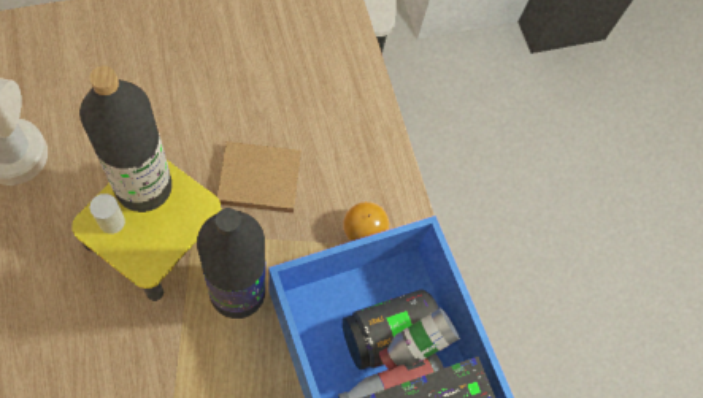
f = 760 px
Would the cylinder located at (107,213) be more than 70 cm from the camera in this shot?
Answer: Yes
Would the surface at (626,122) be more than 120 cm from the camera in this shot?
Answer: Yes
Would the bottle located at (126,140) be more than 210 cm from the camera in this shot?
Answer: No
